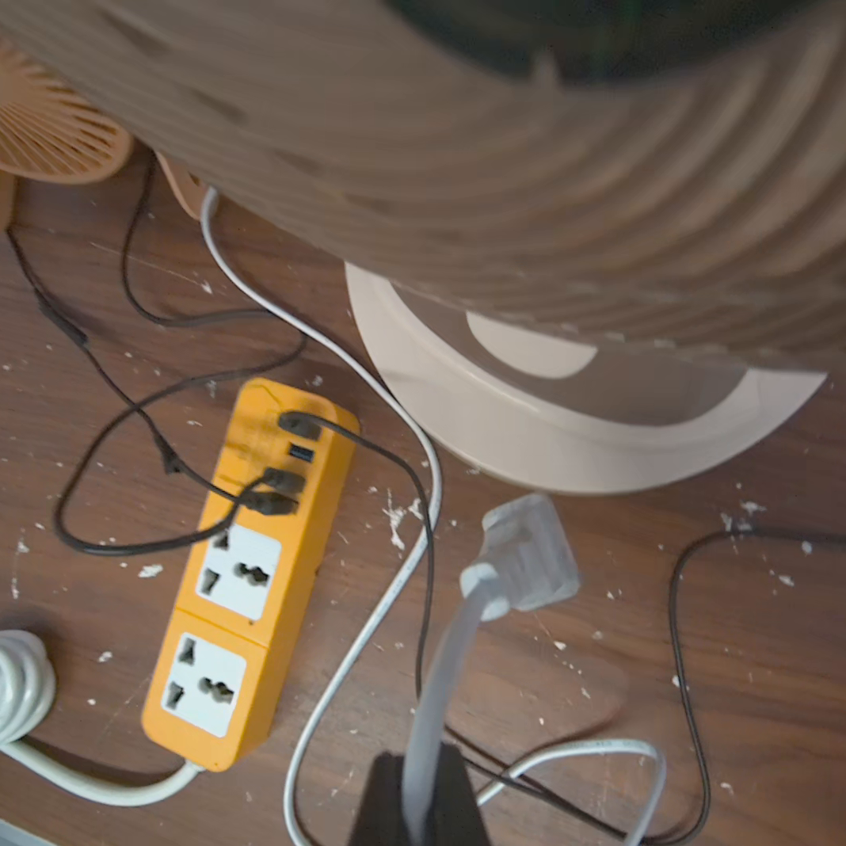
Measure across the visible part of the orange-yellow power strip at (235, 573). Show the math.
True span ≈ 5.6 cm
Endpoints: (189, 560), (310, 596)
Apparent span = √((310 - 189)² + (596 - 560)²) = 126 px
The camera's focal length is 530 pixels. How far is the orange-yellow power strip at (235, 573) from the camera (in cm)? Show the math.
Distance from the camera = focal length · true span / apparent span = 530 · 5.6 / 126 = 23.6 cm
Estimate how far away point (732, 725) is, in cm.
21.7
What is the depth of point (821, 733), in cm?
21.0
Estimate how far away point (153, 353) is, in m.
0.29
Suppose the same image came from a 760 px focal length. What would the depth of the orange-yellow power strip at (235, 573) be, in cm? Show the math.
Distance from the camera = focal length · true span / apparent span = 760 · 5.6 / 126 = 33.8 cm
